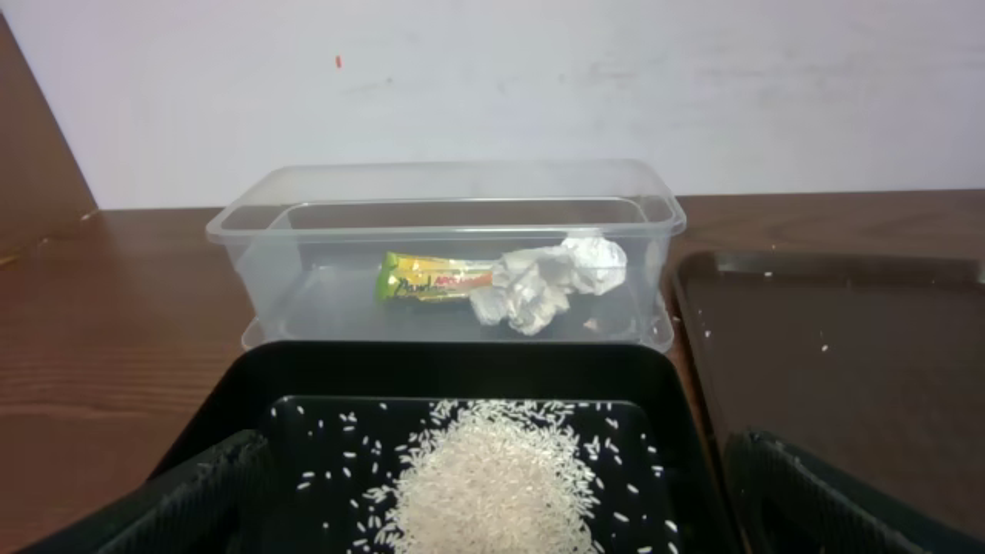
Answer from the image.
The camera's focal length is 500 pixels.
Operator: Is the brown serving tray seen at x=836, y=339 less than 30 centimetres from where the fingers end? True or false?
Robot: false
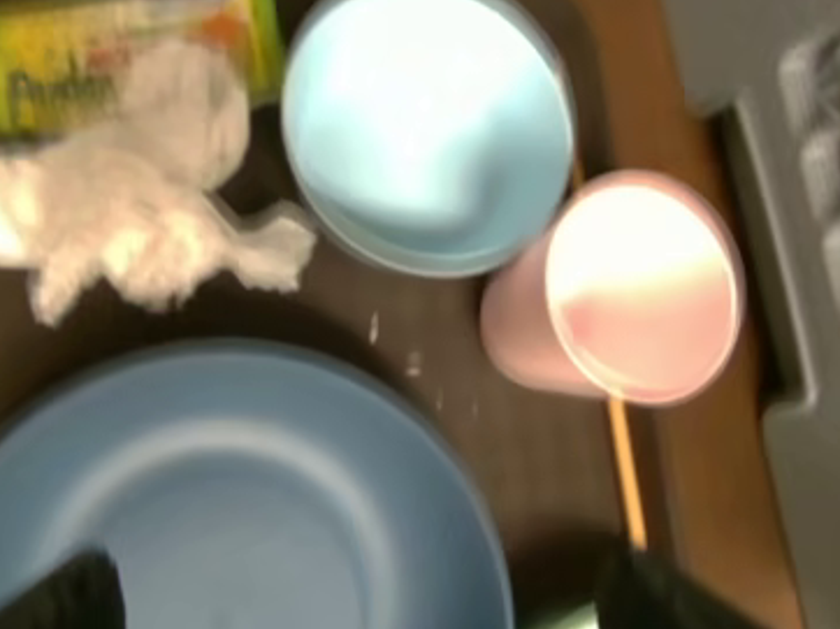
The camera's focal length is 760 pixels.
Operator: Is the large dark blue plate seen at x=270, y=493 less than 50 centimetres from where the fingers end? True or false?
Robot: true
